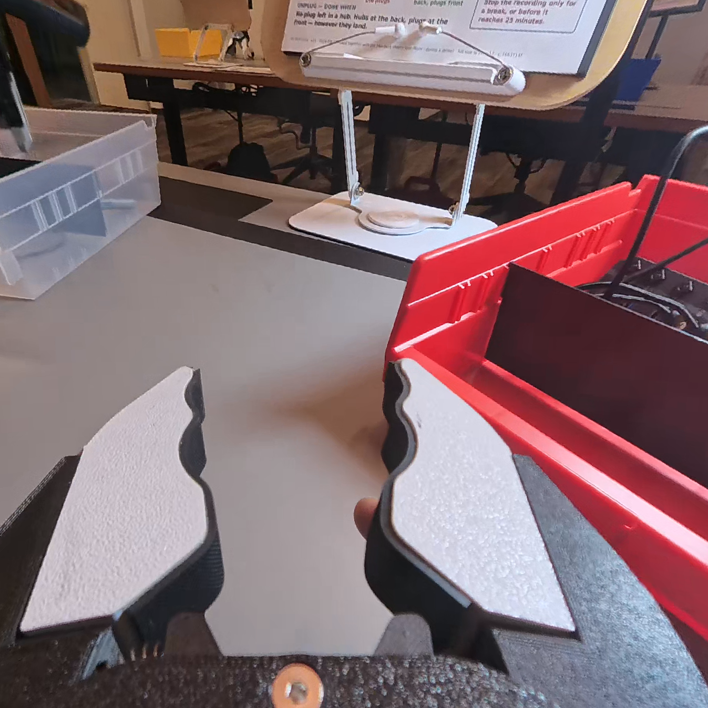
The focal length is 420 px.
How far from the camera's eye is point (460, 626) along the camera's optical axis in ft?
0.203

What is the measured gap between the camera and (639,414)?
27.2 centimetres

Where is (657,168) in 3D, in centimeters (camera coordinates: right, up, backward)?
(90.0, 54.8, -150.1)

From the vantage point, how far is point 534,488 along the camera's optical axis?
8.6cm

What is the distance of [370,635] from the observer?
175 mm

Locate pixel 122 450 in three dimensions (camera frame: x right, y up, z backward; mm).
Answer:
(-51, -21, -84)

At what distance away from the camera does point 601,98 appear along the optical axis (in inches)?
45.50

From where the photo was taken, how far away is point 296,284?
42.3 centimetres

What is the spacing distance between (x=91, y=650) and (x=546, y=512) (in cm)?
7.7

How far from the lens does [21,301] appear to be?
1.173 ft

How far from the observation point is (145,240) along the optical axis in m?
0.476

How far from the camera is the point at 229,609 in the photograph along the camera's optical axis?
0.175 meters

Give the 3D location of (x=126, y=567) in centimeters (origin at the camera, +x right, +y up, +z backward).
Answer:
(-3.7, -3.4, -6.0)
